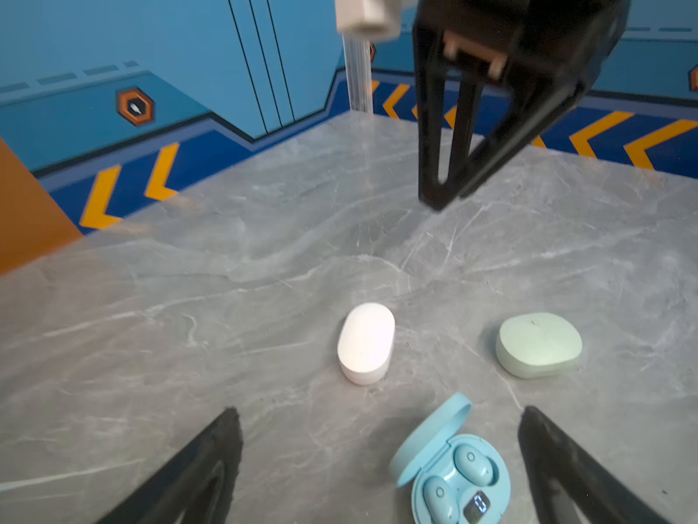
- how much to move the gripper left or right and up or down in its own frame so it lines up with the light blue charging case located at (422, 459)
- right: 1.0 inches, down: 3.2 inches
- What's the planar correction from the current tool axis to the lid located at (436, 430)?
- right: 1.2 inches, down: 2.4 inches
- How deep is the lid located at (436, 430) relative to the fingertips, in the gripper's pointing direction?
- 1.6 inches
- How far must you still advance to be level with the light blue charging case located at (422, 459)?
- 1.5 inches
